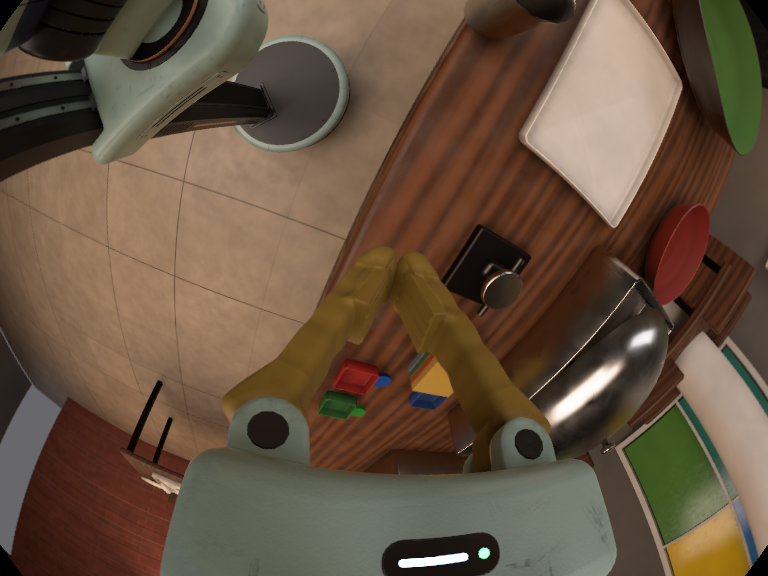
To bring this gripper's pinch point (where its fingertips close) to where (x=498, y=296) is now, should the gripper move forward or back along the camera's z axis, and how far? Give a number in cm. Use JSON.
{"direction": "forward", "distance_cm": 25.2}

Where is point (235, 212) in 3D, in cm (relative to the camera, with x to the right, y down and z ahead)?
(-67.0, -34.1, 110.3)

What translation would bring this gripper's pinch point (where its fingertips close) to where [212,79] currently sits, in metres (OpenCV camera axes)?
(-0.172, -0.196, 0.045)

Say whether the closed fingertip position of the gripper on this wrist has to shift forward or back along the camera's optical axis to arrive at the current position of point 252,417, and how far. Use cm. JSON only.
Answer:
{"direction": "back", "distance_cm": 8.4}

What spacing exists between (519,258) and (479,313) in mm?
106

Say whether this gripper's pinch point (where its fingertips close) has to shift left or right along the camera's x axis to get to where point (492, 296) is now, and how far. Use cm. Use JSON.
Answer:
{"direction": "right", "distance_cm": 15.5}

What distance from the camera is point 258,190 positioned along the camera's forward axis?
106.4 cm

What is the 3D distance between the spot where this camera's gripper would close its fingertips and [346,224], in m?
1.105

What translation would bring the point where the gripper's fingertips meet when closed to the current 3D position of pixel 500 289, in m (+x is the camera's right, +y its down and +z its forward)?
(0.165, 0.009, 0.245)

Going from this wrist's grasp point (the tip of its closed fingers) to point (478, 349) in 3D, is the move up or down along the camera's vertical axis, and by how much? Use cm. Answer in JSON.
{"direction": "down", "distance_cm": 2.8}

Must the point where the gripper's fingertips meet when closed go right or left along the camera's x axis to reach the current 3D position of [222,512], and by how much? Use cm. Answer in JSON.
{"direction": "left", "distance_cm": 2.8}

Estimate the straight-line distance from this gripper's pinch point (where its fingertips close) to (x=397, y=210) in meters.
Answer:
0.269

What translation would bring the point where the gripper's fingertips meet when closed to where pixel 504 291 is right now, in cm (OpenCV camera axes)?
(17.3, 1.2, 24.8)

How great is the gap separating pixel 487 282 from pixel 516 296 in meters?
0.061

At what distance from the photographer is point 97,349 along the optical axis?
1.516 m

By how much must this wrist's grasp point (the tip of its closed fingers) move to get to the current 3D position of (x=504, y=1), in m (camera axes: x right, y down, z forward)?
(0.113, -0.273, 0.013)

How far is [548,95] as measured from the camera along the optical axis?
27.0cm

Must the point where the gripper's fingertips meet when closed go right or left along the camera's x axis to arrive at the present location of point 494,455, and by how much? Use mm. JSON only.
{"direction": "right", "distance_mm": 24}

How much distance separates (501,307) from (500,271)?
0.063 meters

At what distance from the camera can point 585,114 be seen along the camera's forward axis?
0.297m
